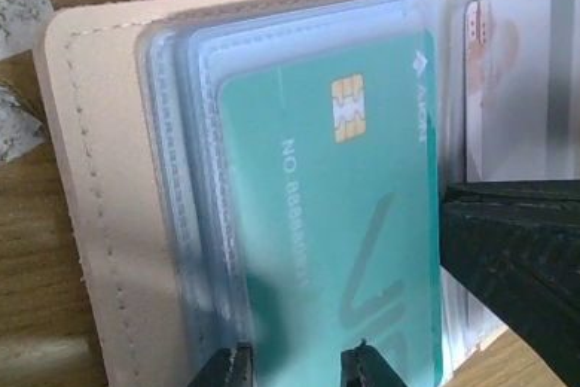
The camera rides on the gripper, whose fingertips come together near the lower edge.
Tell me the sideways offset of the teal card at (332,131) relative to the end effector. [cm] Return JSON. Use signs: + is right.

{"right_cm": 0.6}

Report the teal card at (332,131)'s offset above or below the gripper's aim line in the gripper's frame. [cm] Return JSON. Positive means up.

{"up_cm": 3.5}

